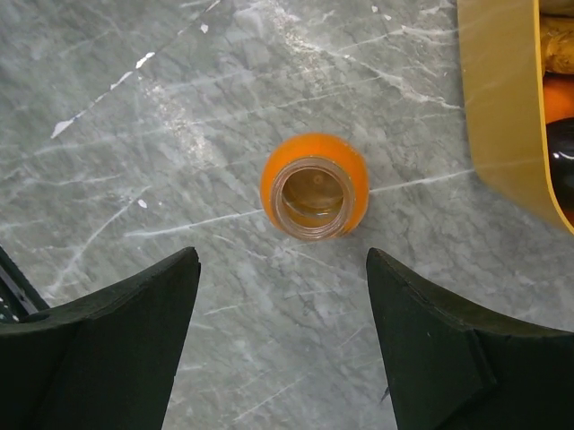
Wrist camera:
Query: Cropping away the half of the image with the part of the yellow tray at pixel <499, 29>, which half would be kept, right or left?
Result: left
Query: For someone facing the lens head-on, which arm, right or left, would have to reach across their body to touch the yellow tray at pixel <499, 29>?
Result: right
